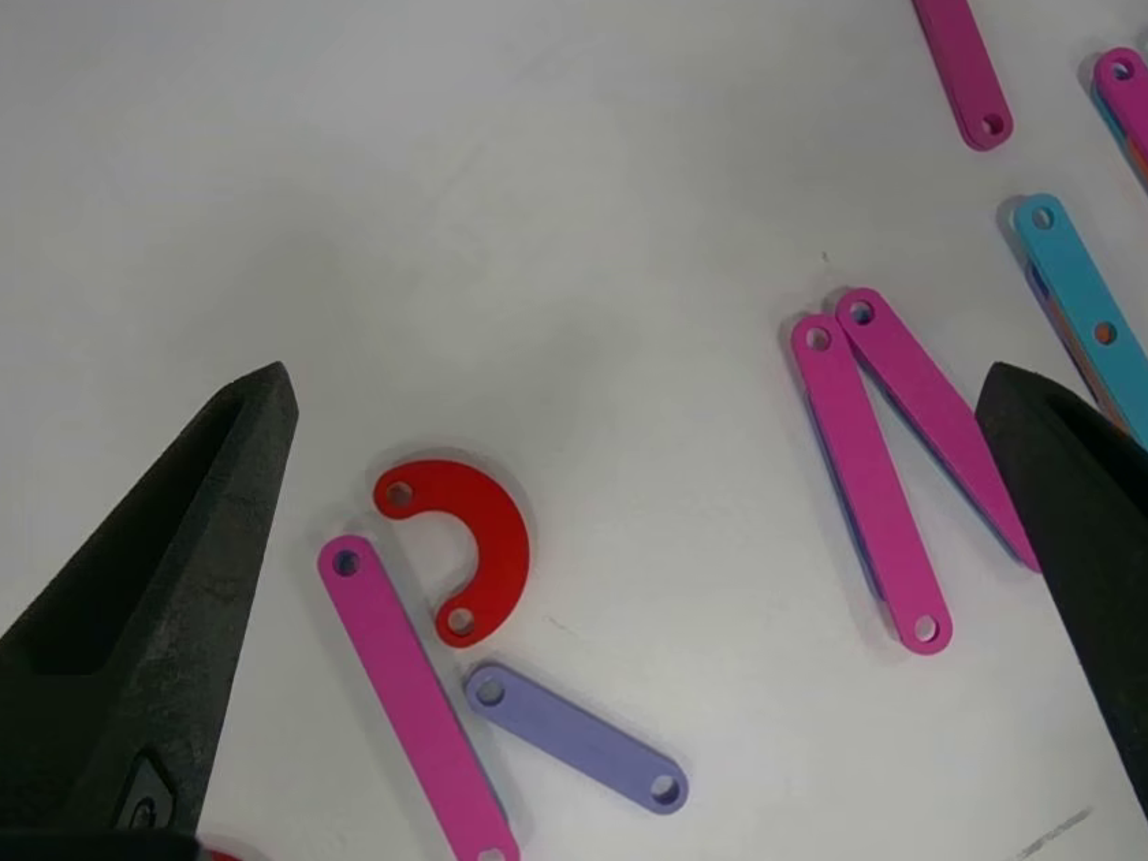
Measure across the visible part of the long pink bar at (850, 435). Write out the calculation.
True size ≈ 13.0 cm
Edge pixels: (807, 317), (930, 653)
Size in pixels = √((930 - 807)² + (653 - 317)²) = 358 px
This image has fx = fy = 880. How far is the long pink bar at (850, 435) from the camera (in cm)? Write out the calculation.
Distance = focal length × true size / size in pixels = 880 × 13.0 / 358 = 32.0 cm
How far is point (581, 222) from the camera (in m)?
0.334
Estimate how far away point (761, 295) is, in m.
0.336
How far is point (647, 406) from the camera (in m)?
0.329
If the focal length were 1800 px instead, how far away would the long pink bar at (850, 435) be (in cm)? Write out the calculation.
Distance = focal length × true size / size in pixels = 1800 × 13.0 / 358 = 65.4 cm
